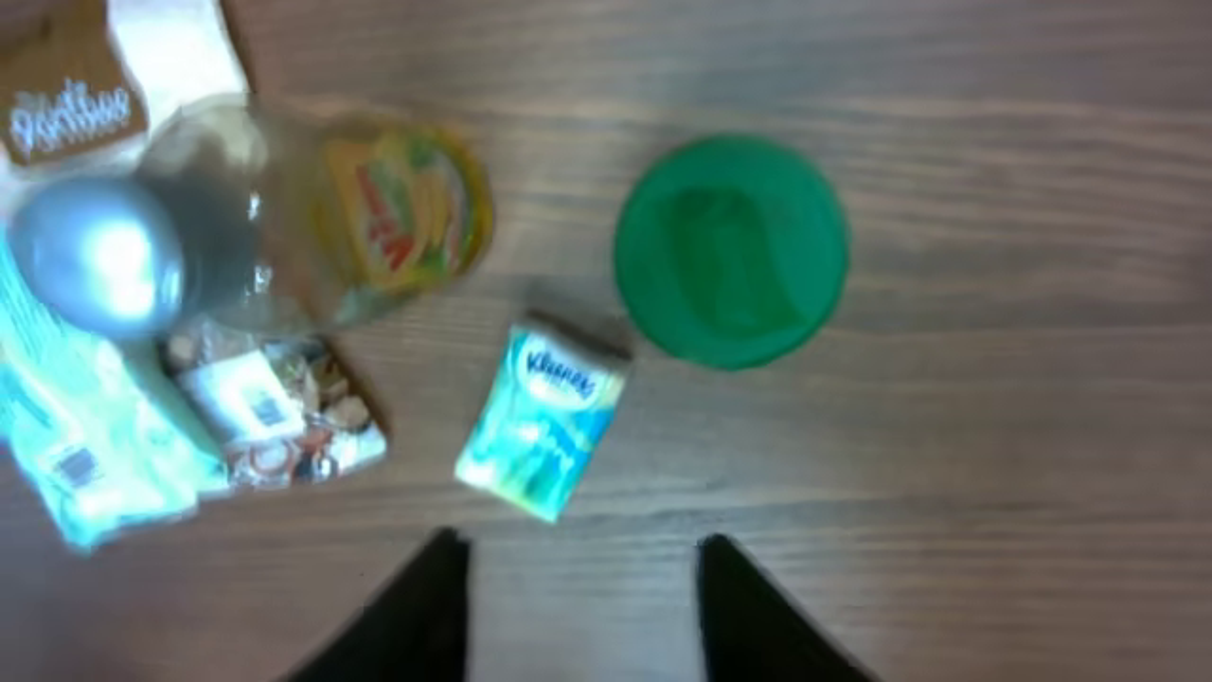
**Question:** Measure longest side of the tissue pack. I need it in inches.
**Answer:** 3.2 inches.

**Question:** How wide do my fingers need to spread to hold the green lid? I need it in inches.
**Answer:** 2.5 inches.

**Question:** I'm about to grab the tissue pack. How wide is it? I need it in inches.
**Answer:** 1.9 inches.

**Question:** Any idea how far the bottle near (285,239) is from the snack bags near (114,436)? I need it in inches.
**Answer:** 7.2 inches.

